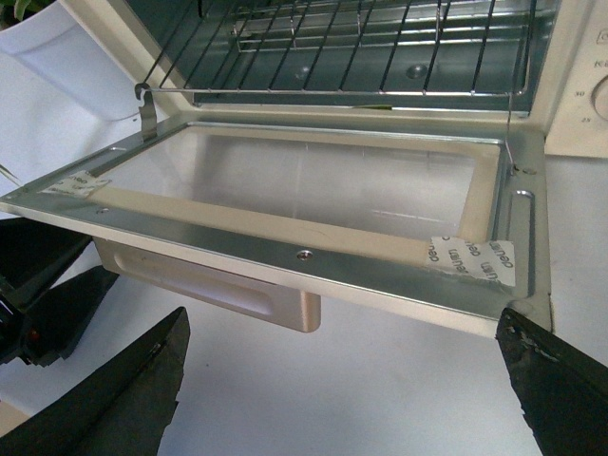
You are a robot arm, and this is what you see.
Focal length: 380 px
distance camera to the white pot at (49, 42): 32.6 centimetres
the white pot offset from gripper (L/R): left 23.0 centimetres
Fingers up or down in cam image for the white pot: up
